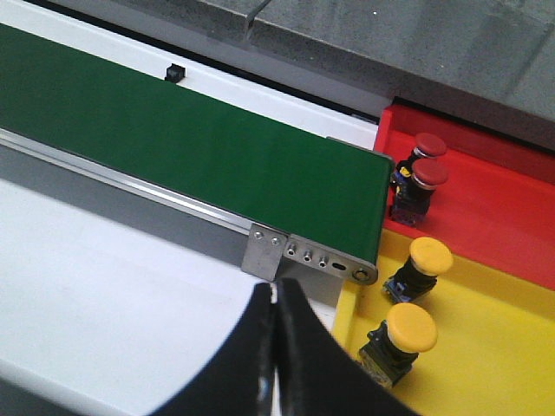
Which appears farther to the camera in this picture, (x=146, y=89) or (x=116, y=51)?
(x=116, y=51)

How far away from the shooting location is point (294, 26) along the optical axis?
1.928 feet

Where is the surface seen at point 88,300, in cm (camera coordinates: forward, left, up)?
(36.0, 15.6, -8.6)

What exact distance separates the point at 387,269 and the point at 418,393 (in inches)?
4.84

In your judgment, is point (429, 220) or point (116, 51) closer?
point (429, 220)

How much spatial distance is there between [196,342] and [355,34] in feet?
1.548

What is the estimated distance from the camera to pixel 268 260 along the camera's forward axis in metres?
0.386

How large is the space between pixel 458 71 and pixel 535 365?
1.251ft

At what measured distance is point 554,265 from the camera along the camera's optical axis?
1.606 feet

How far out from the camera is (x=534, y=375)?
0.386m

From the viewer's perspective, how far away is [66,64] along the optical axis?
18.41 inches

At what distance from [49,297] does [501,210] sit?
1.677 ft

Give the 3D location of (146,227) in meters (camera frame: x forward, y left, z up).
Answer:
(0.423, 0.127, -0.029)

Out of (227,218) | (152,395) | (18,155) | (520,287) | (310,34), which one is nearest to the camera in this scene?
(152,395)

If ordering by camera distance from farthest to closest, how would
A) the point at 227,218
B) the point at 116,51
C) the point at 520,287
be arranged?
the point at 116,51, the point at 520,287, the point at 227,218

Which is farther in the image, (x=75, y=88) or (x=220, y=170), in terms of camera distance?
(x=75, y=88)

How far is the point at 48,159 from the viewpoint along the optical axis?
1.259 feet

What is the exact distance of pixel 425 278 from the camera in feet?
1.218

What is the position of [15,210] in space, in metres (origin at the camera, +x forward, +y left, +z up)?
(0.411, 0.248, -0.012)

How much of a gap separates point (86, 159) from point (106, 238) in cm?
7.8

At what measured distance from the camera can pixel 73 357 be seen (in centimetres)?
32.7

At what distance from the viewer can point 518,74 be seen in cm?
62.5

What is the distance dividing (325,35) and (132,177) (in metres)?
0.355
